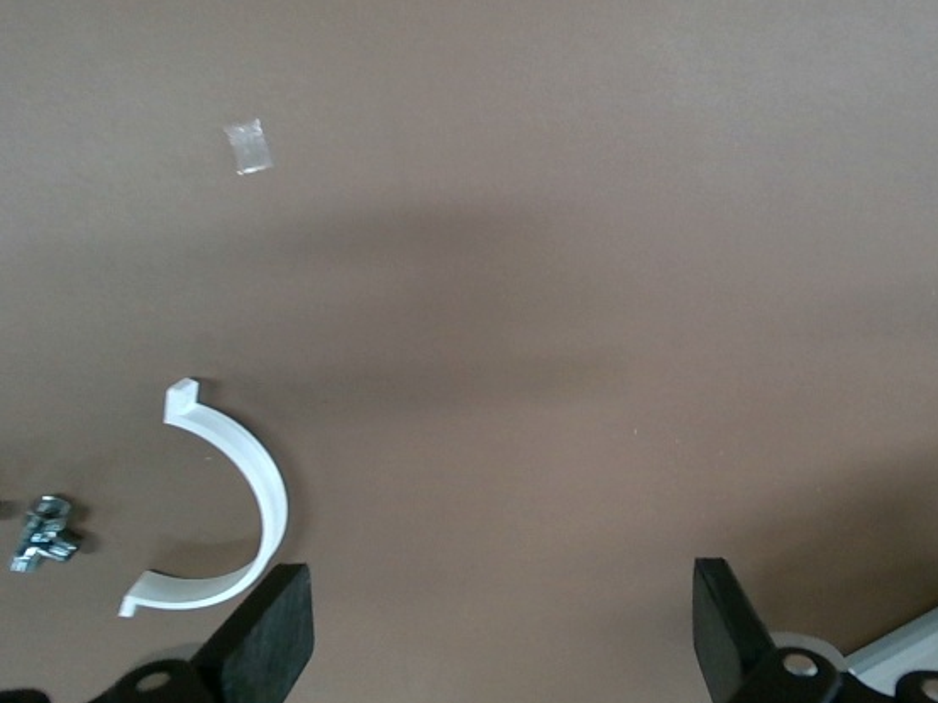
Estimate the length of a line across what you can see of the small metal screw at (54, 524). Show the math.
True span ≈ 4.8 cm
Endpoints: (43, 561), (64, 496)
Span in the image = sqrt((64 - 43)^2 + (561 - 496)^2) = 68 px
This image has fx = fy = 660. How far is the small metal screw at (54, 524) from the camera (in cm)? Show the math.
Depth = focal length * true span / span in the image = 660 * 4.8 / 68 = 46.6 cm
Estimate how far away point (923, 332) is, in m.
0.434
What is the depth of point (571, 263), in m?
0.425
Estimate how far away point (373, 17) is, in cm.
38.4
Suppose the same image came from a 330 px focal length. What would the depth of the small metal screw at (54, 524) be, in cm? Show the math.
Depth = focal length * true span / span in the image = 330 * 4.8 / 68 = 23.3 cm
